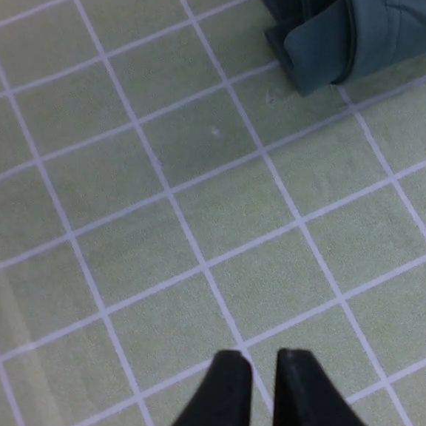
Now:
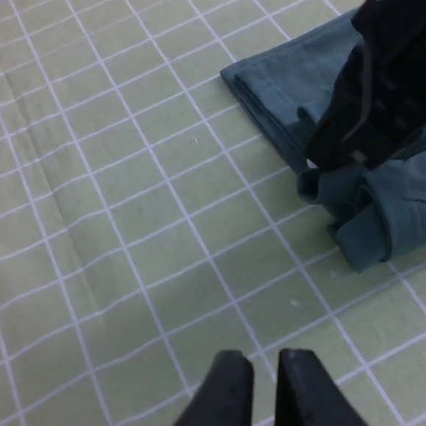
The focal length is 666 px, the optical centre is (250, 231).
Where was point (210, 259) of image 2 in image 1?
[104, 60]
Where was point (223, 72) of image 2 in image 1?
out of view
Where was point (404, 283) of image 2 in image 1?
[357, 118]
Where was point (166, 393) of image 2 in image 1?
[39, 236]
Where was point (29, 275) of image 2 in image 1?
out of view
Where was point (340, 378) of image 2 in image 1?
[267, 233]
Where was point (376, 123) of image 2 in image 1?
moved
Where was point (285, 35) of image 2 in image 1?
out of view
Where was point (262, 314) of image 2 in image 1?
[172, 143]
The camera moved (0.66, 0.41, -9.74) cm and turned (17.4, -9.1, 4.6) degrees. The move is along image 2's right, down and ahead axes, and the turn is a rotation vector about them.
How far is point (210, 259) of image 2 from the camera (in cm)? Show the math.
Same point in image 1: (104, 60)
Lens distortion: small
Without the rotation = (104, 60) rotated by (-17.4, 9.1, -4.6) degrees = (211, 275)
Parallax in y = 275 - 259 = 16 px
Pixels from centre = 275 - 231 = 44 px
Depth = (focal length · move down - pixels from centre · move ahead) / parallax = (666 · 0.41 - 44 · (-9.74)) / 16 = (273.06 - (-428.56)) / 16 = 701.62 / 16 = 43.9 cm
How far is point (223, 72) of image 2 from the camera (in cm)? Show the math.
Same point in image 1: out of view, so can't triangulate
Depth ≈ 53.6 cm
